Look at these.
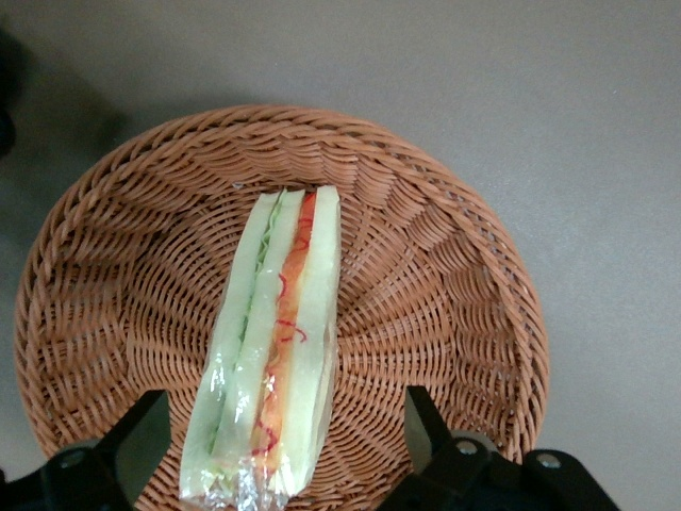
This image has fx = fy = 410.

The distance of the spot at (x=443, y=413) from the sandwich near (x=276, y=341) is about fifteen centimetres.
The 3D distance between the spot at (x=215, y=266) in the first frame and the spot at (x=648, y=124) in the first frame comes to twenty-seven centimetres.
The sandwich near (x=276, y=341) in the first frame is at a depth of seventeen centimetres.
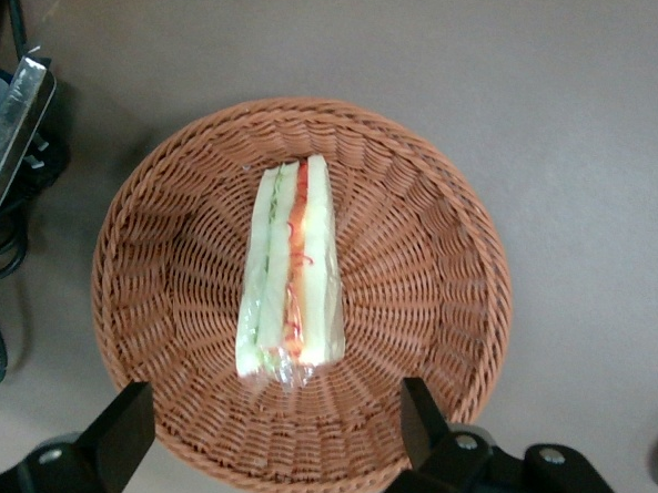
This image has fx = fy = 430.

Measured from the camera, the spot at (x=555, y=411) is thirty-five centimetres away.
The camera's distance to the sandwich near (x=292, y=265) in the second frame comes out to twenty-five centimetres.
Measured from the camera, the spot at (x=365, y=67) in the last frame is thirty-one centimetres away.
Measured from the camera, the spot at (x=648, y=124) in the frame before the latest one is twenty-four centimetres away.
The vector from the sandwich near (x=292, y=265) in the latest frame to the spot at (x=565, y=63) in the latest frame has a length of twenty-four centimetres.
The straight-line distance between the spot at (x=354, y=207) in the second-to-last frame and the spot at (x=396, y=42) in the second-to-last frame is ten centimetres.
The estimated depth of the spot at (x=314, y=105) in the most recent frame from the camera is twenty-seven centimetres.
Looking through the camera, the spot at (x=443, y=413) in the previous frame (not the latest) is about twenty-seven centimetres away.
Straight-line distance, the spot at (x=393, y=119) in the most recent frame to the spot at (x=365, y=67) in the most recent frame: four centimetres.
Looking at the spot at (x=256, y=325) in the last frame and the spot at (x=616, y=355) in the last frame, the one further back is the spot at (x=616, y=355) in the last frame.
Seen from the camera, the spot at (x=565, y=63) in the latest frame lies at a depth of thirty centimetres.
